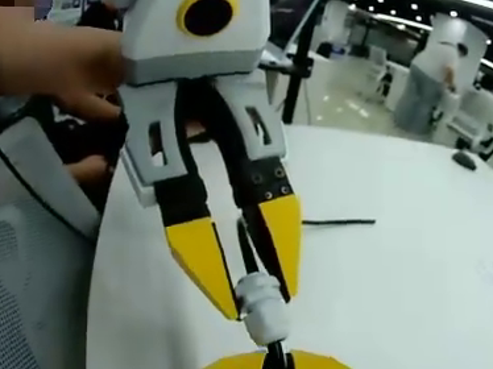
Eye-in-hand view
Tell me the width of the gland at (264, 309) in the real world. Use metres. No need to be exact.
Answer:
The width of the gland at (264, 309) is 0.02 m.
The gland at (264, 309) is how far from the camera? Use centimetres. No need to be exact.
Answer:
From the lens, the gland at (264, 309) is about 11 cm away.
